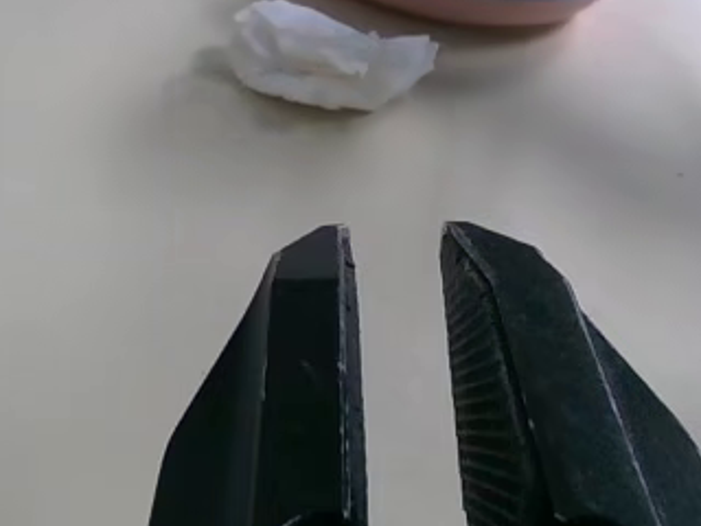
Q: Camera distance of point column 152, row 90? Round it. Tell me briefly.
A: The depth of point column 152, row 90 is 28 centimeters.
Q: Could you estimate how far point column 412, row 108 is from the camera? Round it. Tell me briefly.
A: From where the picture was taken, point column 412, row 108 is about 31 centimeters away.
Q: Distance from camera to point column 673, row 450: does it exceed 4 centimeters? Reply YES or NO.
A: YES
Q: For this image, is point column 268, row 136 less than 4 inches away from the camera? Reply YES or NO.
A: NO
